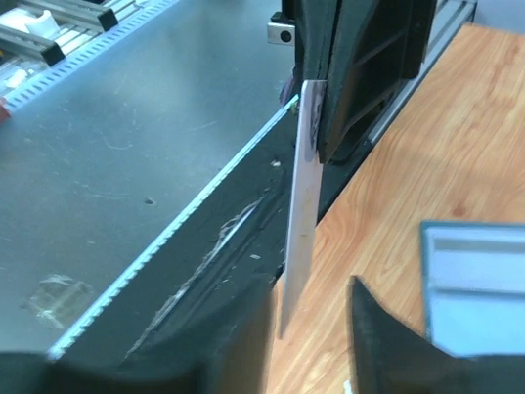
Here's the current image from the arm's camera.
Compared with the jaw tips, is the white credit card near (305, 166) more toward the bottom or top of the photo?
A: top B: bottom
A
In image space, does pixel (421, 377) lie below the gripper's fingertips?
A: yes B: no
A
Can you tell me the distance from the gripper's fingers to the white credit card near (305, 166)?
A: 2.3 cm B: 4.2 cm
B
